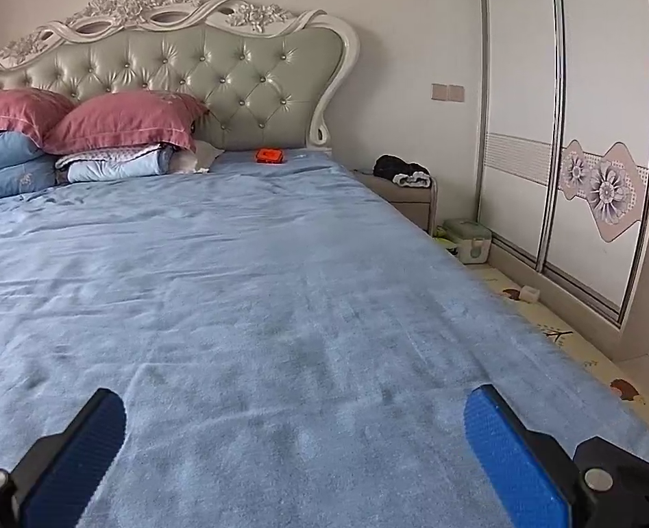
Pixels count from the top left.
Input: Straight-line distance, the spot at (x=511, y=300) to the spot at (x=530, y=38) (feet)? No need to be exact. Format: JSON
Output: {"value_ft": 4}
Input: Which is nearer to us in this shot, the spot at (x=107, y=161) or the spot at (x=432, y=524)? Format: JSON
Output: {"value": "spot at (x=432, y=524)"}
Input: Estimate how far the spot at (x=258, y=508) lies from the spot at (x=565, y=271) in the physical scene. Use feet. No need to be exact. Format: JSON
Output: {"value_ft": 6}
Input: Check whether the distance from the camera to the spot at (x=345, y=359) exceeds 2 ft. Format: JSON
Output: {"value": false}
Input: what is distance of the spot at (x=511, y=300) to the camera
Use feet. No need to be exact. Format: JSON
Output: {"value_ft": 6}
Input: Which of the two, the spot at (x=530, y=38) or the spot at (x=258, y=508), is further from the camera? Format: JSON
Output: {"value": "spot at (x=530, y=38)"}
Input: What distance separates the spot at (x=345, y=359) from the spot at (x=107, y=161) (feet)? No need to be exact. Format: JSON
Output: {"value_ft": 5}
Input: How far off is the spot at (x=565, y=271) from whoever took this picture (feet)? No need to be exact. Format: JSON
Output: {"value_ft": 5}
